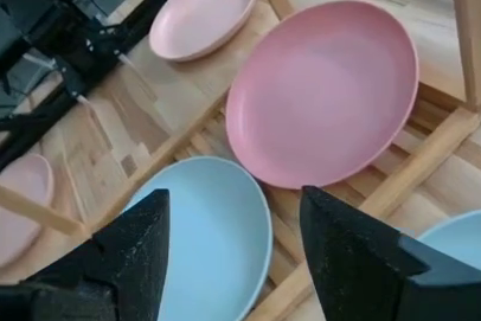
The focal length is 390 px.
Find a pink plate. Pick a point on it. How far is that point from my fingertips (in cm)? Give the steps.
Where the fingertips would meet: at (236, 203), depth ≈ 10.9 cm
Pink plate: at (325, 85), depth ≈ 38.4 cm
Forward = object depth - fingertip depth = 38.4 - 10.9 = 27.5 cm
Right of the fingertips ≈ 11.6 cm
Down from the fingertips ≈ -7.1 cm
Distance = √(forward² + right² + down²) = √(27.5² + 11.6² + (-7.1)²) = 30.7 cm
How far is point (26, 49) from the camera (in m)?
0.97
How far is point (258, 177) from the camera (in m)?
0.36
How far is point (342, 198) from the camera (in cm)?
34.3
